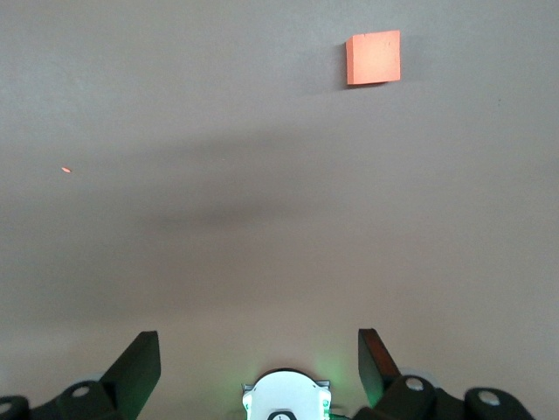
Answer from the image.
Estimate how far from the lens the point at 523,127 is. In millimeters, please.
approximately 510 millimetres
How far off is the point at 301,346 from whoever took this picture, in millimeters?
approximately 669 millimetres
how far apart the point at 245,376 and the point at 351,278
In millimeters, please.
approximately 314 millimetres
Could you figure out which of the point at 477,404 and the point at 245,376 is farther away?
the point at 245,376
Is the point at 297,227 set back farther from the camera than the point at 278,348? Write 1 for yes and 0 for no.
0
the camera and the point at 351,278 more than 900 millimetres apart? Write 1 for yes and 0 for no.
0
